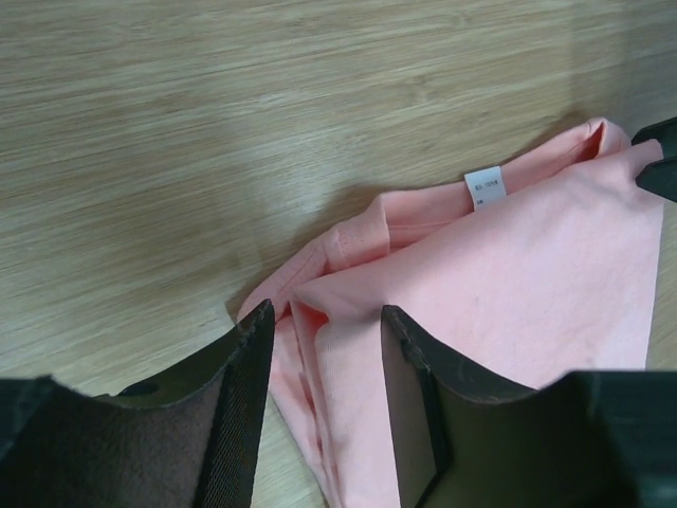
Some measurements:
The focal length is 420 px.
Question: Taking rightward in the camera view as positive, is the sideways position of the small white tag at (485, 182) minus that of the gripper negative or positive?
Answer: positive

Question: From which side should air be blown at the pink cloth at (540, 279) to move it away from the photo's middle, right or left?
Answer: left

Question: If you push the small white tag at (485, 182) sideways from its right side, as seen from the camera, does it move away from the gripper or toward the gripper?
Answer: toward the gripper

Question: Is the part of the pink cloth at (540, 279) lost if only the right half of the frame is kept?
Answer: no

